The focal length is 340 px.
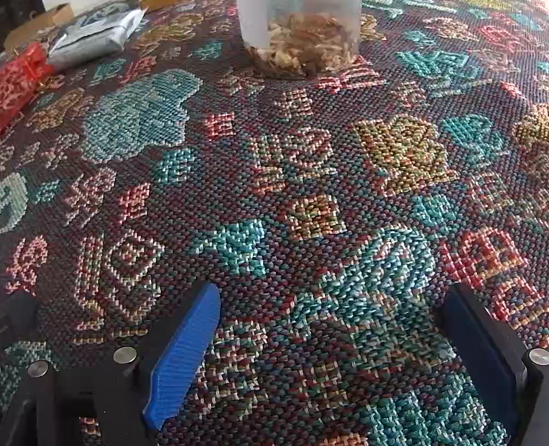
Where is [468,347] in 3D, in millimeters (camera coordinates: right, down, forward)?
(56, 39, 83)

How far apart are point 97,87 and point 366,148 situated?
0.226 m

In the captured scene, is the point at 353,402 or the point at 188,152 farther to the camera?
the point at 188,152

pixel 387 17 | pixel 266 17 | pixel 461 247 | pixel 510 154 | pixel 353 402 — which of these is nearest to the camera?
pixel 353 402

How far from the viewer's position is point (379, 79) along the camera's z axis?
0.610 ft

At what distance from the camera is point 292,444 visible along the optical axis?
0.299 feet

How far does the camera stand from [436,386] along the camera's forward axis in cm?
9.3

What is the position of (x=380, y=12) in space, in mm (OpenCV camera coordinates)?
(91, -192, 251)

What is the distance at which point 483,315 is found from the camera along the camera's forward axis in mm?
82

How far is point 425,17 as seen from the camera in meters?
0.239

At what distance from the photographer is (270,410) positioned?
9.9 cm

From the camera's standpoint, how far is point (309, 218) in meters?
0.138

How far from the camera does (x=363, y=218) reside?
0.135 meters

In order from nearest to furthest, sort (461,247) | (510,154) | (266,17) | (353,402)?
1. (353,402)
2. (461,247)
3. (510,154)
4. (266,17)

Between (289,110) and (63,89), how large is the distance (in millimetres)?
231

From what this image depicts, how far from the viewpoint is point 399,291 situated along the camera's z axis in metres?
0.114

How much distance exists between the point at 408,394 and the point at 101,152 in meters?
0.202

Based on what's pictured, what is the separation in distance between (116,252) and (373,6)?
0.297m

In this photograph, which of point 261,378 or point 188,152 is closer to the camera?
point 261,378

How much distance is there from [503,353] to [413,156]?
106 mm

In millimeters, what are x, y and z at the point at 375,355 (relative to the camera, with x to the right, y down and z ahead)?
(33, 45, 103)

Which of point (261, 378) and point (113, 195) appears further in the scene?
point (113, 195)

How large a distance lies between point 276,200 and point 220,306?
52 millimetres
